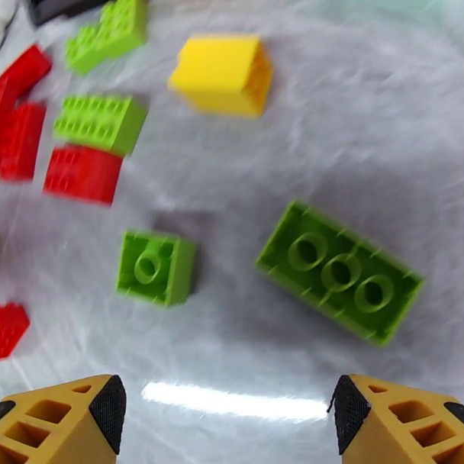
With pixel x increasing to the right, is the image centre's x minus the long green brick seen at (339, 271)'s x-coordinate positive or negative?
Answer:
negative
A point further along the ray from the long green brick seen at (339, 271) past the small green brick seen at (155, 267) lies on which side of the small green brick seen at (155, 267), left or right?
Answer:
left
